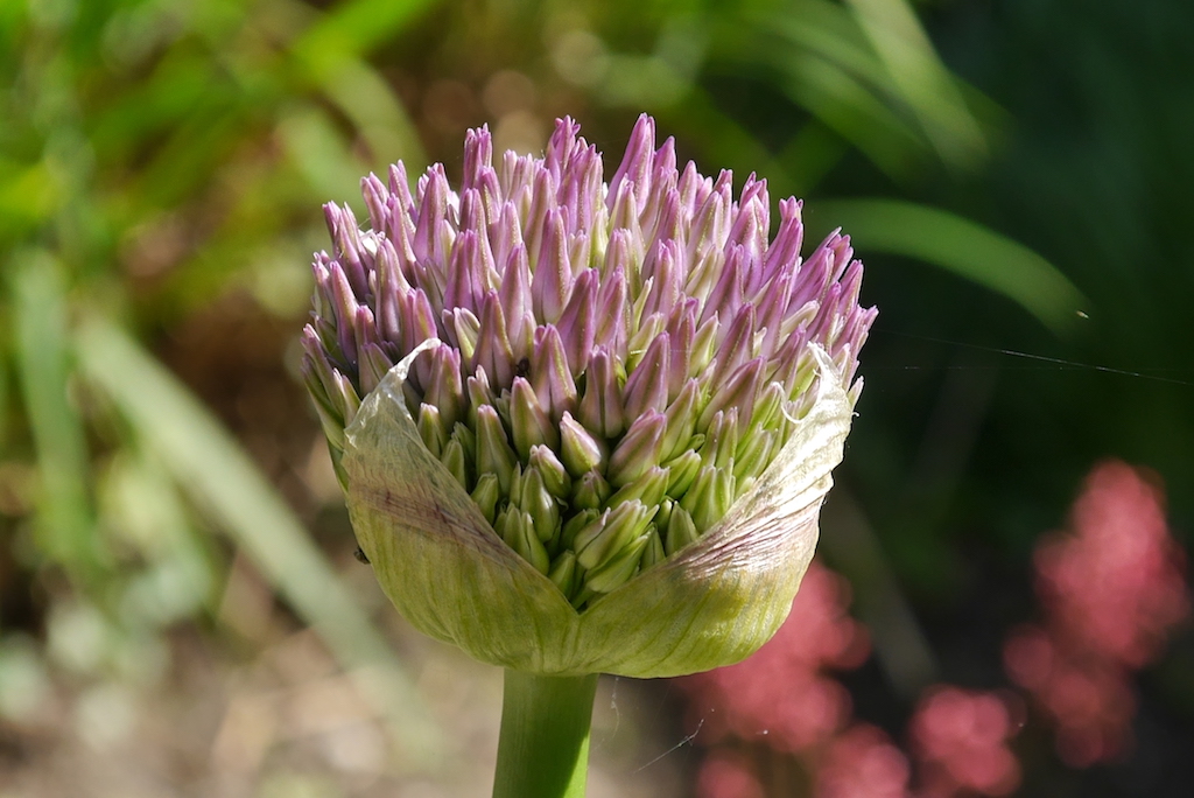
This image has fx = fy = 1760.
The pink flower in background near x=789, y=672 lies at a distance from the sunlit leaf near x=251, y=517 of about 3.4 inches.
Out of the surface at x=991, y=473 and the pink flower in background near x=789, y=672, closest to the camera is the pink flower in background near x=789, y=672.
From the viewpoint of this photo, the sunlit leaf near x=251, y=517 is 10.8 inches away.
